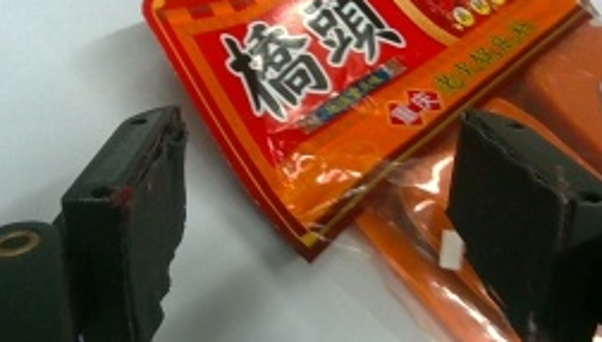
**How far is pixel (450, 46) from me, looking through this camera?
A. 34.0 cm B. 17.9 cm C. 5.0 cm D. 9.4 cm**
B

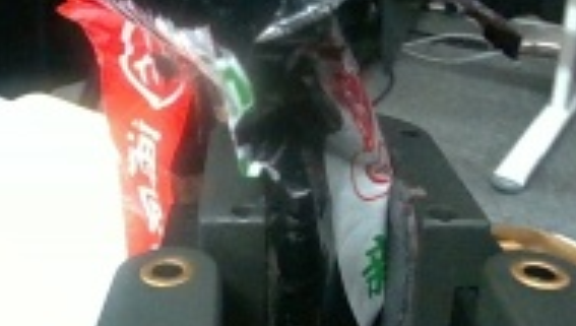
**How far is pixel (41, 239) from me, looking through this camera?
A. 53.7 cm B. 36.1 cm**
A

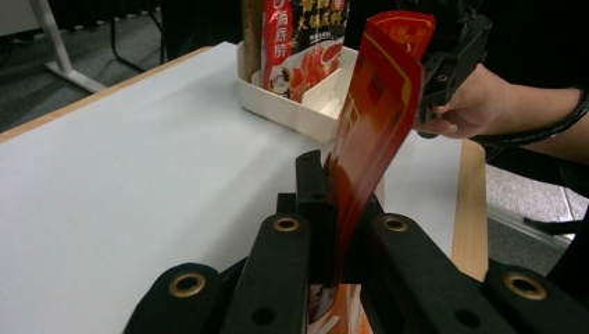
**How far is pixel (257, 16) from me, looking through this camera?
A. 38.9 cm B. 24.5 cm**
A

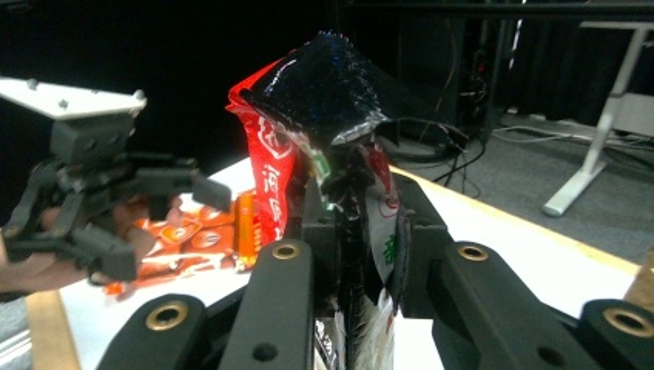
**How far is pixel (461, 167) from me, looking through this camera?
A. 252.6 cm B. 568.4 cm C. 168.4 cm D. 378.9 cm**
C

